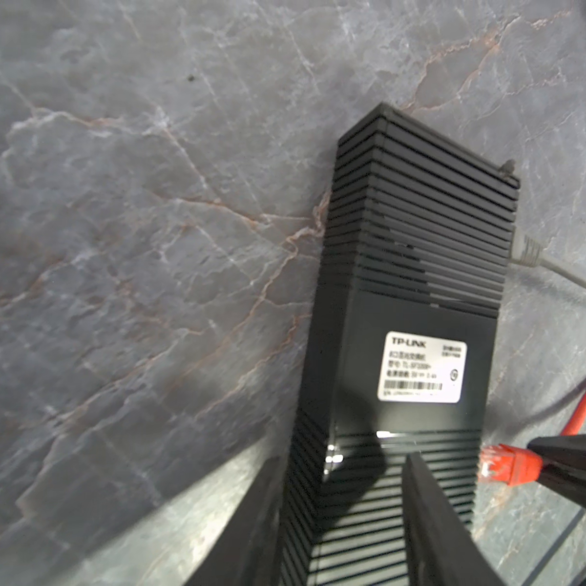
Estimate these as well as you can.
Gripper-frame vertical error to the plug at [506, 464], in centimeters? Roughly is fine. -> Shift 4cm down.
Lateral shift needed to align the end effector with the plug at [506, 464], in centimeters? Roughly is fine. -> I'd say 7cm to the right.
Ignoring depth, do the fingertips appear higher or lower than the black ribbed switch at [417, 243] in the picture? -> In the picture, the fingertips appear lower than the black ribbed switch at [417, 243].
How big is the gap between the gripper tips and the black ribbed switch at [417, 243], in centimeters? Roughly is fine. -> I'd put it at 7cm.
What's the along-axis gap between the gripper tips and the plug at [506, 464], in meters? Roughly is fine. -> 0.03m forward.
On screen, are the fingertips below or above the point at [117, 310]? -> In the photo, the fingertips are below the point at [117, 310].
